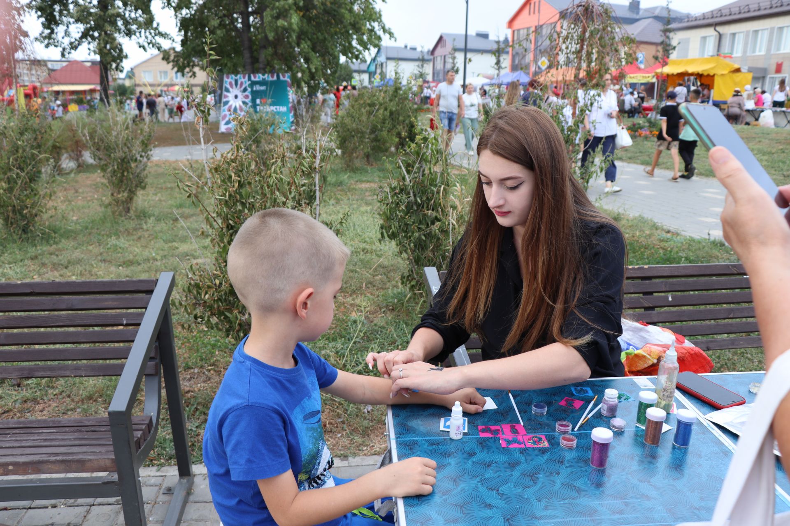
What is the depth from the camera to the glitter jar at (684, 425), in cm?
152.1
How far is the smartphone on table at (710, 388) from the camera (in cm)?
183.3
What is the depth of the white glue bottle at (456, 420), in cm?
155.9
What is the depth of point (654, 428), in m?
1.522
